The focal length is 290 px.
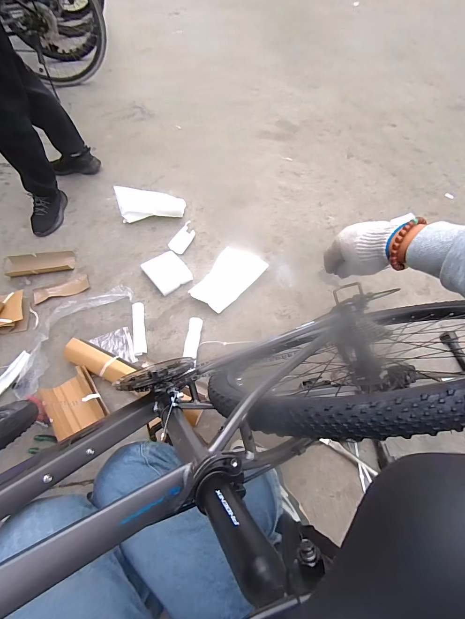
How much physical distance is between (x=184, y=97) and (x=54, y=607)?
2.530 metres

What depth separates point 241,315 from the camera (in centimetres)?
113.7

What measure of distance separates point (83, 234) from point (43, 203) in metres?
0.218

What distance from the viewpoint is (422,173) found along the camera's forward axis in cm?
160.3

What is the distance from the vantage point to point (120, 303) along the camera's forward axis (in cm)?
114.8

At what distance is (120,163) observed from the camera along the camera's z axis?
5.312ft

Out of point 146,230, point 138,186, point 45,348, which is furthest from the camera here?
point 138,186

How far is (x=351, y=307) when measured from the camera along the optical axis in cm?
63.2

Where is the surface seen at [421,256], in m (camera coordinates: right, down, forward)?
(0.240, -0.067, 0.372)

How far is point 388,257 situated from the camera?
416 millimetres

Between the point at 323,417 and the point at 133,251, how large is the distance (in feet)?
3.811

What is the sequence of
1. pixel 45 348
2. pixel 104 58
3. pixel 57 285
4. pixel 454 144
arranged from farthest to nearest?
pixel 104 58, pixel 454 144, pixel 57 285, pixel 45 348

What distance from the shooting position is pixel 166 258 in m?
1.253

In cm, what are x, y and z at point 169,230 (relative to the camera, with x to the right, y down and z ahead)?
(-29.5, -36.9, 136.7)

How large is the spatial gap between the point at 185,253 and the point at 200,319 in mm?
352

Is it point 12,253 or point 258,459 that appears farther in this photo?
point 12,253

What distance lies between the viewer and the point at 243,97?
6.499ft

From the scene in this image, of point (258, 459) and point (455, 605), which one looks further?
point (258, 459)

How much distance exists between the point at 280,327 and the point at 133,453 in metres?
0.723

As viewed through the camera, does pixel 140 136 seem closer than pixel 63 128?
No

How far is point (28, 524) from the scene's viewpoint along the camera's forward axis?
14.63 inches

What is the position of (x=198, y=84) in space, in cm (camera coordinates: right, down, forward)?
(-24.3, -163.1, 212.2)

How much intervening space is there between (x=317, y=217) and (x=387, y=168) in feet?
1.957
